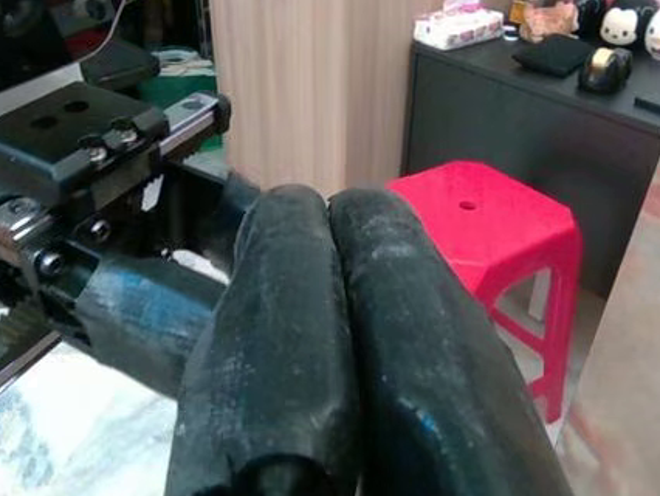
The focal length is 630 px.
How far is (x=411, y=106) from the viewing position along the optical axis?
104.4cm

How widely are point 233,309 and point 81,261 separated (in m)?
0.077

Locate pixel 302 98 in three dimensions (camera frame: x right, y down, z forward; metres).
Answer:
(-0.050, -0.264, 1.091)

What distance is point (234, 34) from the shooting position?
3.980ft

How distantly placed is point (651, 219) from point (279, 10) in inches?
34.15

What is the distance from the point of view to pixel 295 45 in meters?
1.062

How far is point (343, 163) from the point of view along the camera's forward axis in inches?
41.51

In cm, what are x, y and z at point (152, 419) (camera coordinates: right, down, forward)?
(-32.6, 31.3, 114.0)

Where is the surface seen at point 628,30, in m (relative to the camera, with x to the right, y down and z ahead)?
(0.440, -0.323, 0.927)

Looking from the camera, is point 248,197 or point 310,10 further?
point 310,10

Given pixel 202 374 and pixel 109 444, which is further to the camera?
pixel 109 444

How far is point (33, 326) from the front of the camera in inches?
5.43

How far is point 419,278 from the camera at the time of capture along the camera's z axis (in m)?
0.069

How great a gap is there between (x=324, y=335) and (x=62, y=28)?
0.103 m

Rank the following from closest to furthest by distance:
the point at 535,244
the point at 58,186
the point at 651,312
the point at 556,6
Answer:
the point at 58,186 → the point at 651,312 → the point at 535,244 → the point at 556,6

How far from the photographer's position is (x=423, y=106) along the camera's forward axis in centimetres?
102.2

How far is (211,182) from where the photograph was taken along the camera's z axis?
16.3 cm

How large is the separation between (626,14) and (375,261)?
101.7cm

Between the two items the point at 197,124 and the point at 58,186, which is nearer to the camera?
the point at 58,186

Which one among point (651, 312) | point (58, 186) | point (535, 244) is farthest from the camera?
point (535, 244)

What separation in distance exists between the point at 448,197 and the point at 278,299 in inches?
30.31

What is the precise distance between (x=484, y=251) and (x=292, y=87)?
0.535 m

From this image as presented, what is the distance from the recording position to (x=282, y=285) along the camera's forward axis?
65 millimetres
